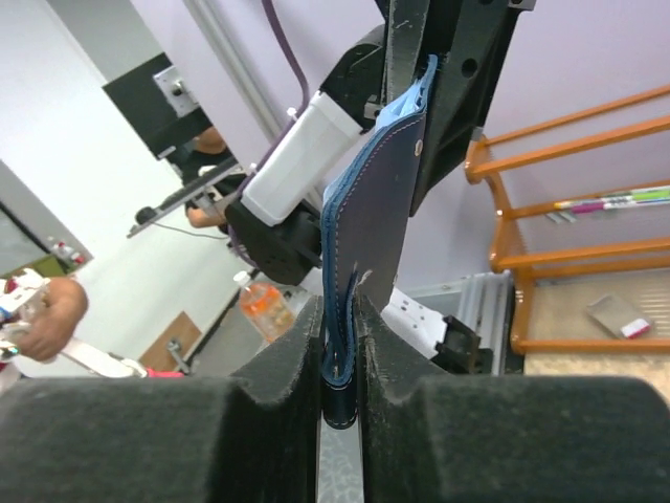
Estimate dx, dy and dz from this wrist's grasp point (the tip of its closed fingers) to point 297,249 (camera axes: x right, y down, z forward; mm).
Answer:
(-51, -24, 335)

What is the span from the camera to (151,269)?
276.3 centimetres

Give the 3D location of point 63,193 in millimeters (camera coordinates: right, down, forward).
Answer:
(-1666, -380, 2430)

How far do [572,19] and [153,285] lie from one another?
2.783 metres

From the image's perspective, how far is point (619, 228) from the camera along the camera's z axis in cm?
57.8

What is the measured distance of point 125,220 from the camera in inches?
105.72

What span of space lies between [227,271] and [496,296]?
2740 millimetres

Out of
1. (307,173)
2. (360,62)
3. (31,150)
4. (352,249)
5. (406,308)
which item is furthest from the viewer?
(31,150)

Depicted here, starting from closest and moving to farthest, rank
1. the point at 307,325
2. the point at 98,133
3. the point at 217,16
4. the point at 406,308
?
the point at 307,325, the point at 406,308, the point at 217,16, the point at 98,133

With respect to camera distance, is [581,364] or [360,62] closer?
[360,62]

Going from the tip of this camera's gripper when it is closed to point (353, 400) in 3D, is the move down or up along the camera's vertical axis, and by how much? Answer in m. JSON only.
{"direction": "down", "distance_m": 0.028}

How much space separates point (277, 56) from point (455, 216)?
422 millimetres

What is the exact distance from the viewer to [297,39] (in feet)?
2.159

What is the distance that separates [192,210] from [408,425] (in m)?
1.419

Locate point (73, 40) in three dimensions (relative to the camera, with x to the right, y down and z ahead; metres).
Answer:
(-1.723, -1.390, 2.607)

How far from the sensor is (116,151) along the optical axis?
271.2cm

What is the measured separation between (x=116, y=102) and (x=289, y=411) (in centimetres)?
125.0

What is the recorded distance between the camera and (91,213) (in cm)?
253.4

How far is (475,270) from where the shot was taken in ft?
2.737

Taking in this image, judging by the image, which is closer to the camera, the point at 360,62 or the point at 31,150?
the point at 360,62

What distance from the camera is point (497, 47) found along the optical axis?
229mm

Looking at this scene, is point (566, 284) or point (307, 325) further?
point (566, 284)

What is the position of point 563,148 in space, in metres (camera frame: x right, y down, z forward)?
(0.270, -0.132, 0.495)

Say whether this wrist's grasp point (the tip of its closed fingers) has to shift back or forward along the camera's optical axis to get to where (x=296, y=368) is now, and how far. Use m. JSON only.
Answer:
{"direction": "back", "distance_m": 0.067}

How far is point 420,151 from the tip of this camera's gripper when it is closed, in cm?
10.1

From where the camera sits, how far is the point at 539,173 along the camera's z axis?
25.46 inches

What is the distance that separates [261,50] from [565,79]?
18.70 inches
